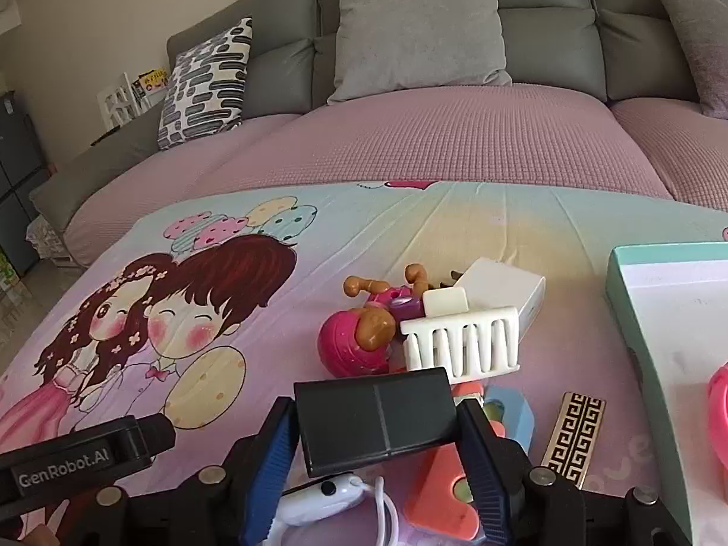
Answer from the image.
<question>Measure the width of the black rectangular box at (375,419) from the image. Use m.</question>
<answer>I'd say 0.026 metres.</answer>
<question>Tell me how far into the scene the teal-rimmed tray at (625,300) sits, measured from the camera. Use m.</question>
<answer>About 0.156 metres from the camera.</answer>
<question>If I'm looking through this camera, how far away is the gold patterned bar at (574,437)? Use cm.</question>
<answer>Estimated at 12.9 centimetres.</answer>
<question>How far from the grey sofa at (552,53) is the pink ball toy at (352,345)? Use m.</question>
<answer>Around 0.836 metres.</answer>
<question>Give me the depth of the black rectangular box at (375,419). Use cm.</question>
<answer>10.6 centimetres, roughly.</answer>
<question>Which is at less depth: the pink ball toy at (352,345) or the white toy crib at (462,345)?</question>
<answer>The white toy crib, I think.</answer>
